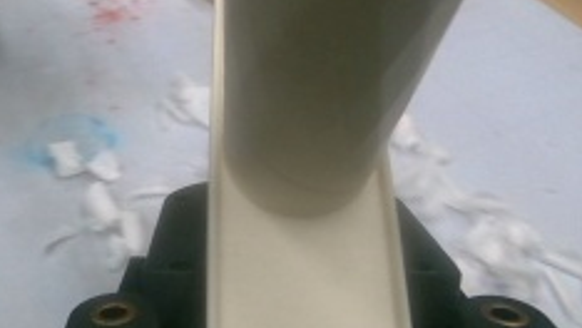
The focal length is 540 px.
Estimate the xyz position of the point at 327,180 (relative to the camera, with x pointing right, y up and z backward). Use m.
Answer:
(0.005, -0.003, -0.084)

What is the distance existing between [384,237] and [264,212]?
0.062ft

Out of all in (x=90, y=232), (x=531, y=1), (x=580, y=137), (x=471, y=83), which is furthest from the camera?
(x=531, y=1)

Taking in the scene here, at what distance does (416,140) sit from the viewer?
336mm

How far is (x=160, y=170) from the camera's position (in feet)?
0.96

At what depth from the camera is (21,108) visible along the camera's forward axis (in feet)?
1.02

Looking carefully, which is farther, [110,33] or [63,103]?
[110,33]

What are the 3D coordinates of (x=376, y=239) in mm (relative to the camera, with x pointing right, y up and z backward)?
(13, -12, -85)

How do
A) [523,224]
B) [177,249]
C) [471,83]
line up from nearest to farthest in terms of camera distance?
[177,249]
[523,224]
[471,83]

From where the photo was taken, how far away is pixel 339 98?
0.07 meters

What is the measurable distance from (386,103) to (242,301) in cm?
3.4

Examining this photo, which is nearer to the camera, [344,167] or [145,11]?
[344,167]

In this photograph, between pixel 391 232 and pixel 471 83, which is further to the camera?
pixel 471 83

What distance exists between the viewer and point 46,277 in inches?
9.34

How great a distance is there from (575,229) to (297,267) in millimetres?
269

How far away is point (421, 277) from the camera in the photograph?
0.08 meters

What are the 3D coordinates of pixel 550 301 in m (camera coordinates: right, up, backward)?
(0.124, -0.067, -0.267)

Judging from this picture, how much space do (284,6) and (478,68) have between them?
1.186 ft

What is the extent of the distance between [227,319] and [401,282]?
2.6 centimetres

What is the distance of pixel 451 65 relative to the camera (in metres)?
0.40

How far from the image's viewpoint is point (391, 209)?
0.290 feet

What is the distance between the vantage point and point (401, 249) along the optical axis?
0.08 meters

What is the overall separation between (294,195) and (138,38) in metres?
0.32
